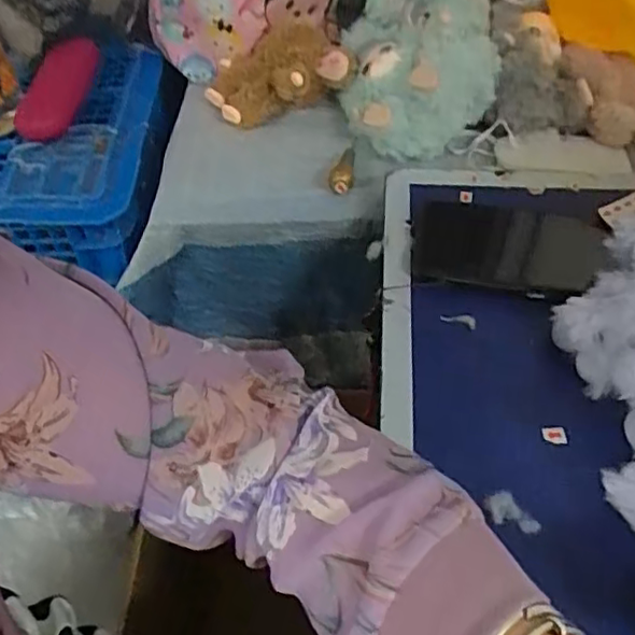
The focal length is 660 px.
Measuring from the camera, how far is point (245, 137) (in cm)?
59.1

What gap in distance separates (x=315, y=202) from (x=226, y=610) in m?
0.386

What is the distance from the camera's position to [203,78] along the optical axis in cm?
63.0

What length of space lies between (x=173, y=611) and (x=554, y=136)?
1.834 ft

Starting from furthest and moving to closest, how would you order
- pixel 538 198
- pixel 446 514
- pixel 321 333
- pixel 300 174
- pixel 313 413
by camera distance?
1. pixel 321 333
2. pixel 300 174
3. pixel 538 198
4. pixel 313 413
5. pixel 446 514

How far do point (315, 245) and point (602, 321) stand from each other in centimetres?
24.7

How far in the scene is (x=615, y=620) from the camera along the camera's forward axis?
0.330 metres

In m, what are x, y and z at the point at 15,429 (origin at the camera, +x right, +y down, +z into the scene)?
(-0.108, 0.040, 0.237)

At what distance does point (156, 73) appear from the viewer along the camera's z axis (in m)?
0.668

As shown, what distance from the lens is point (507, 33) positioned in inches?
21.80

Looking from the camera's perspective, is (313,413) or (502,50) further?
(502,50)

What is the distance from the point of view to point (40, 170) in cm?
57.4

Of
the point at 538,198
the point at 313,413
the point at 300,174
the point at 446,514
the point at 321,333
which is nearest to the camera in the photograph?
the point at 446,514

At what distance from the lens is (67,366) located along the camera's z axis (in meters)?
0.246

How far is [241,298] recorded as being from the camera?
62.6 cm

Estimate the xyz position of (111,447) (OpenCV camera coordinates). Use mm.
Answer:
(-82, 51, 262)

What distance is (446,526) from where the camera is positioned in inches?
10.97

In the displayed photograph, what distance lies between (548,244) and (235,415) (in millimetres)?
318

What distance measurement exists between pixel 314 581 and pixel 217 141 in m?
0.423

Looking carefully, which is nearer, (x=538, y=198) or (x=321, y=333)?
(x=538, y=198)

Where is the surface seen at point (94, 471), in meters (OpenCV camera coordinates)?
(-0.089, 0.061, 0.262)

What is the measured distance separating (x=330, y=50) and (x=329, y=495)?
42.9 cm
